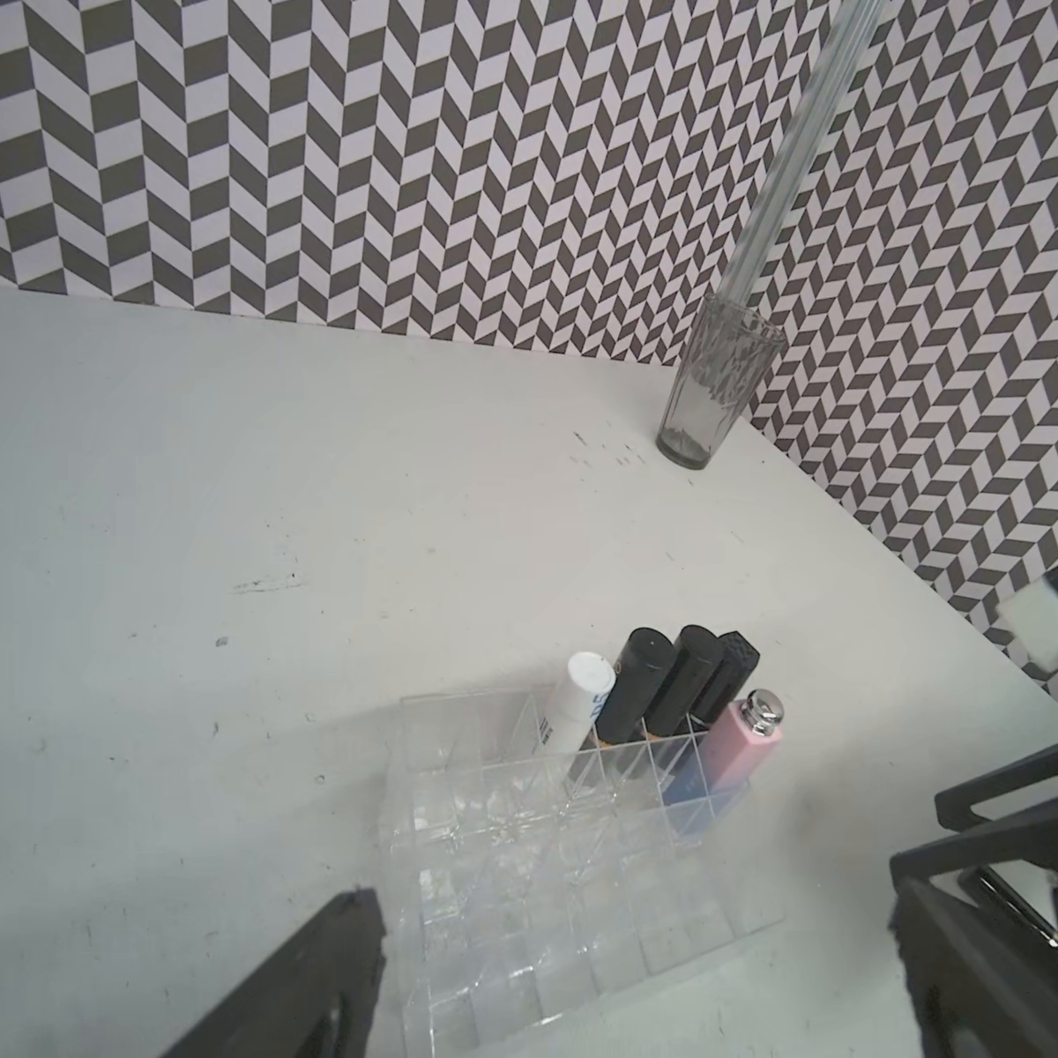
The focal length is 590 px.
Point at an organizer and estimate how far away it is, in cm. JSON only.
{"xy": [558, 887], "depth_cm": 26.0}
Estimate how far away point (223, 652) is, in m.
0.279
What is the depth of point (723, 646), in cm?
25.7
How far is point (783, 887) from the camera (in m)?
0.304
